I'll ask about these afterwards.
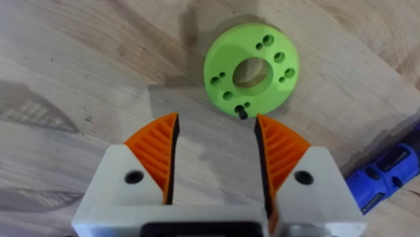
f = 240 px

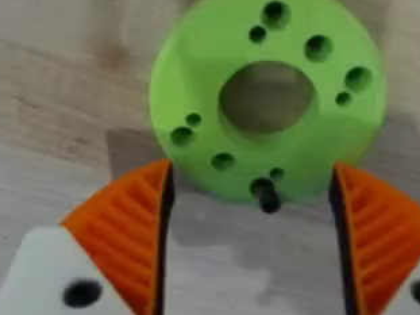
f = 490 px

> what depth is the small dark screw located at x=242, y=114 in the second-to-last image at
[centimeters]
The small dark screw located at x=242, y=114 in the second-to-last image is at a depth of 23.2 centimeters.
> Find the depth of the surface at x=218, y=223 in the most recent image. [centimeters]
From where the picture was taken, the surface at x=218, y=223 in the most recent image is about 23.6 centimeters away.
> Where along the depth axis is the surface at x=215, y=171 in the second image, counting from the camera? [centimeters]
From the lens, the surface at x=215, y=171 in the second image is about 20.5 centimeters away.
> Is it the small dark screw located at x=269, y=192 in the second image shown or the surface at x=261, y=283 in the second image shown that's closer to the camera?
Between the small dark screw located at x=269, y=192 in the second image shown and the surface at x=261, y=283 in the second image shown, the one more in the foreground is the small dark screw located at x=269, y=192 in the second image shown.
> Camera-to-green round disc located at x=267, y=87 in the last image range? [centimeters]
The range from the camera to the green round disc located at x=267, y=87 in the last image is 20.2 centimeters.
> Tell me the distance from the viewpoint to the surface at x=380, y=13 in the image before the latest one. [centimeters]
The camera sees the surface at x=380, y=13 in the image before the latest one at a depth of 22.4 centimeters.
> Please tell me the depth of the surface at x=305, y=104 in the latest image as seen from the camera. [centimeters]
The estimated depth of the surface at x=305, y=104 in the latest image from the camera is 20.4 centimeters.
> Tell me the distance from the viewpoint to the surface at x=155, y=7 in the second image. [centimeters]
The surface at x=155, y=7 in the second image lies at roughly 19.0 centimeters from the camera.
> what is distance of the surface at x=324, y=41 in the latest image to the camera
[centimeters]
The surface at x=324, y=41 in the latest image appears at a camera distance of 17.8 centimeters.
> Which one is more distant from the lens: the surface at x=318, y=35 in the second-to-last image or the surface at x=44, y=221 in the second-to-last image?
Of the pair the surface at x=318, y=35 in the second-to-last image and the surface at x=44, y=221 in the second-to-last image, the one farther out is the surface at x=44, y=221 in the second-to-last image.
